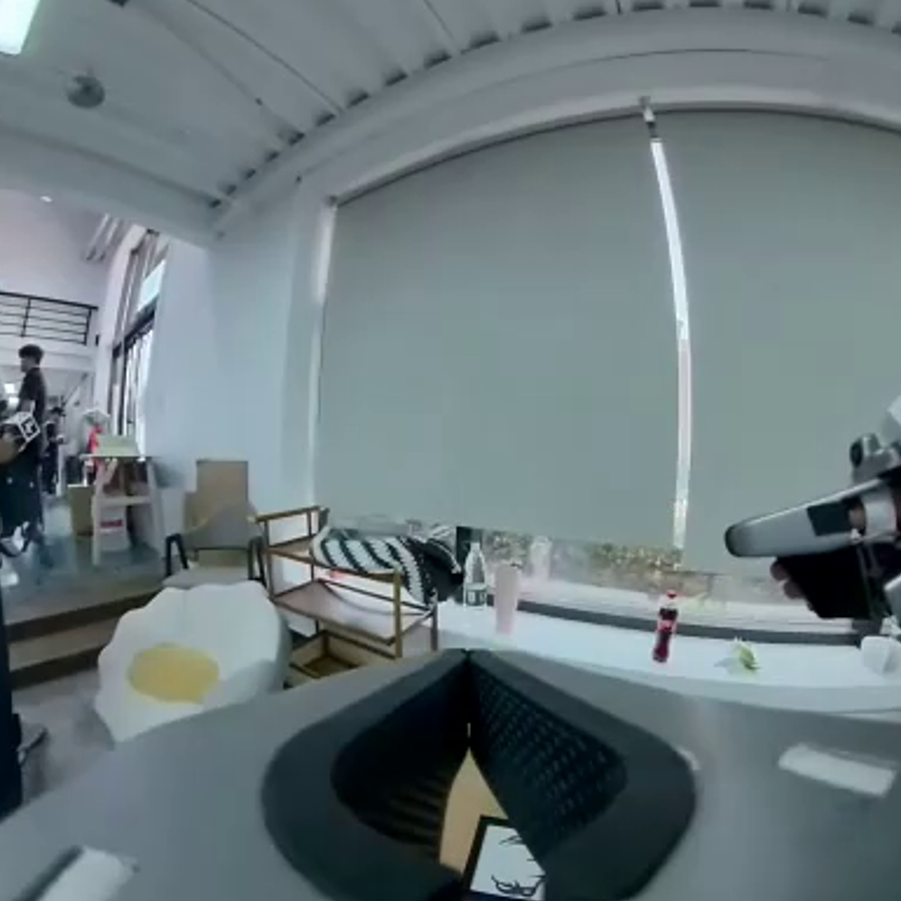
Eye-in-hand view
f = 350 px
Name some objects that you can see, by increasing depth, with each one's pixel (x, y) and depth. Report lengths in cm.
1. black and white cushion: [429, 572], 116.6 cm
2. pink cup: [509, 576], 127.1 cm
3. clear plastic bottle: [473, 567], 129.3 cm
4. clear plastic bottle: [541, 548], 163.8 cm
5. cardboard box: [221, 485], 195.9 cm

